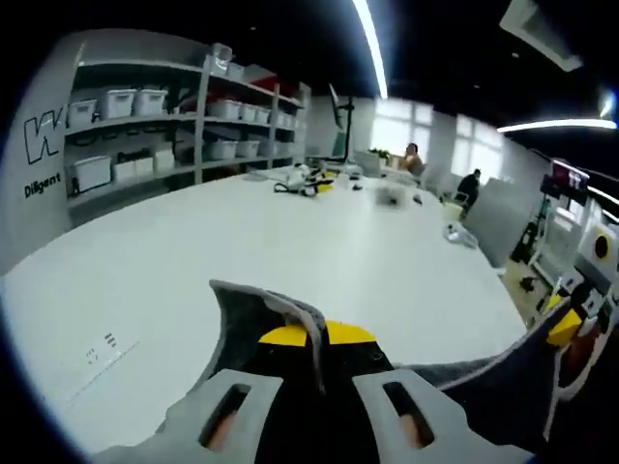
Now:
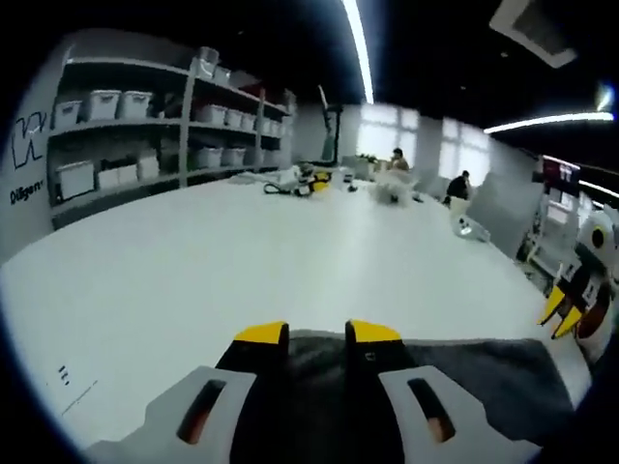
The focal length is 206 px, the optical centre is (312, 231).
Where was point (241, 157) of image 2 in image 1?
[255, 149]
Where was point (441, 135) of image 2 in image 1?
[455, 132]
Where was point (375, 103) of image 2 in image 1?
[389, 99]
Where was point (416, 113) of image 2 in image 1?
[430, 109]
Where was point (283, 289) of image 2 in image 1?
[279, 278]
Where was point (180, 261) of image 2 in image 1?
[202, 255]
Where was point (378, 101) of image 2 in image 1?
[392, 96]
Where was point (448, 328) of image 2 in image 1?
[401, 319]
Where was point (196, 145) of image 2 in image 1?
[211, 137]
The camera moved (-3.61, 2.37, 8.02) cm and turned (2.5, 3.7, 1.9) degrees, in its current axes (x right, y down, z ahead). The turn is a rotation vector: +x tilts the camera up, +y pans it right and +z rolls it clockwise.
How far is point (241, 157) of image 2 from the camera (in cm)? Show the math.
Same point in image 1: (255, 149)
Lens distortion: too large to triangulate
Depth by eye: about 283.6 cm
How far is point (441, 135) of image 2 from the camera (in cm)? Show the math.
Same point in image 1: (455, 132)
Lens distortion: too large to triangulate
Depth by eye: about 453.0 cm
